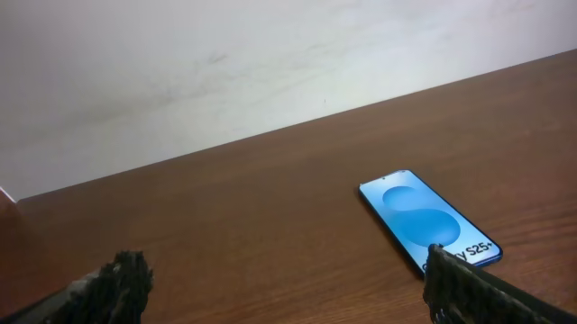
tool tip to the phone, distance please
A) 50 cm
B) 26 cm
B
